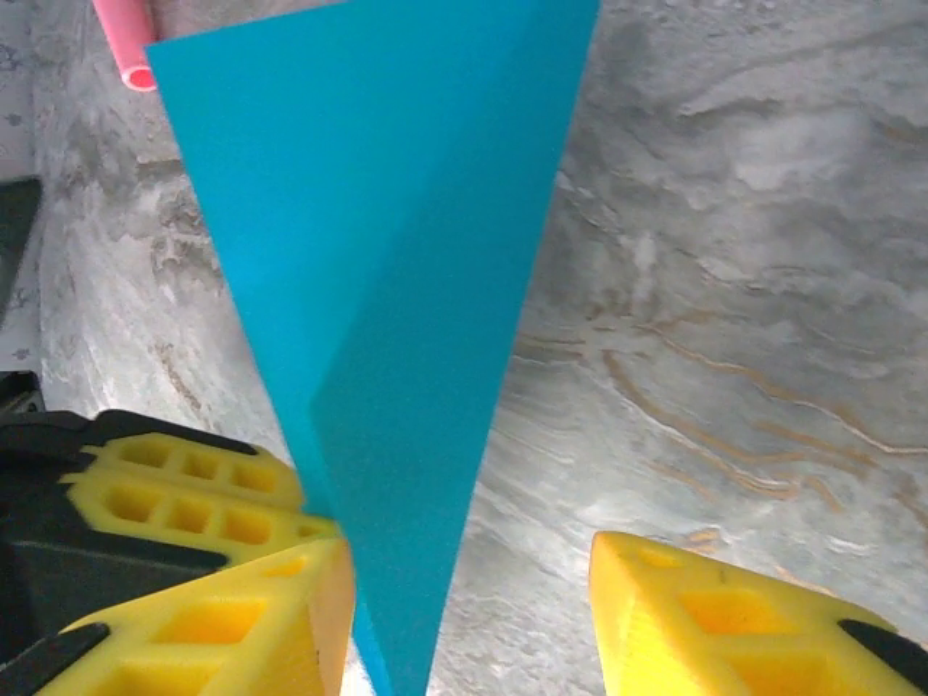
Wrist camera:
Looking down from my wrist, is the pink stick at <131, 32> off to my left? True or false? True.
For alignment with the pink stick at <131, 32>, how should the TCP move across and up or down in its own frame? Left 19.0cm, up 9.9cm.
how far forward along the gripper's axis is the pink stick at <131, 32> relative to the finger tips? About 29.5cm.
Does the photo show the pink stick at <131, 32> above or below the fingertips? Above.
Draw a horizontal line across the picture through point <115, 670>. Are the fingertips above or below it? Above.
